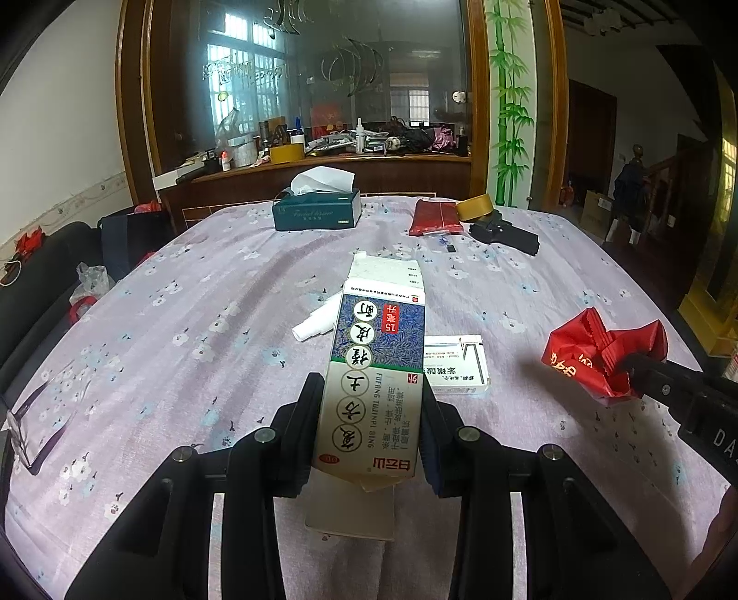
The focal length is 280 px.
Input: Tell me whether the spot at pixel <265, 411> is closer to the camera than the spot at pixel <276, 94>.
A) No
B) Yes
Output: B
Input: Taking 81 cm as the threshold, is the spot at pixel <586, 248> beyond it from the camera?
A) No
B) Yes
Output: A
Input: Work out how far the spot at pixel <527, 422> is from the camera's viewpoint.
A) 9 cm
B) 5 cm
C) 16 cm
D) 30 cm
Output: C
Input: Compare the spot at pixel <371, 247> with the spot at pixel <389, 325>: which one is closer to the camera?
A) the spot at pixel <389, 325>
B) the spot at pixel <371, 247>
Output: A
